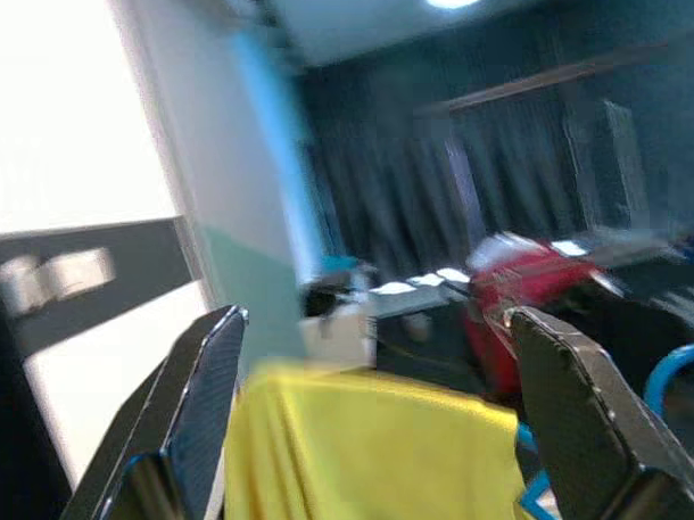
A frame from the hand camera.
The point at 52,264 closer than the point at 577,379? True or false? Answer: False.
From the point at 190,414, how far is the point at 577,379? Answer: Best guess: 66 mm.
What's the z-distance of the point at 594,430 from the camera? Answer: I'd estimate 74 mm.
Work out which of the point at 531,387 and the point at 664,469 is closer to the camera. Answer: The point at 664,469, by the look of it.
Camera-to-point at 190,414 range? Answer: Maybe 75 mm.
